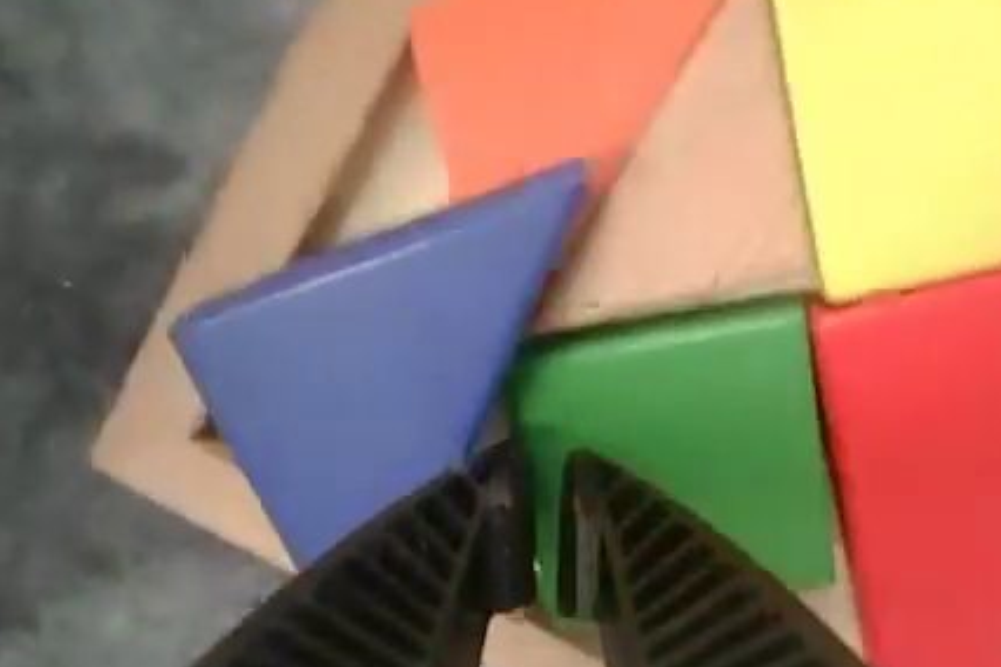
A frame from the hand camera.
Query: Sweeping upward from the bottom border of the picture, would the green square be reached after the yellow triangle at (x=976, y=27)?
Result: No
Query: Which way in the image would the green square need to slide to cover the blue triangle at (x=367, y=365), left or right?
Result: Left
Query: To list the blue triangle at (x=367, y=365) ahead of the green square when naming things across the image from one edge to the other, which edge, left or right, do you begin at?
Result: Left
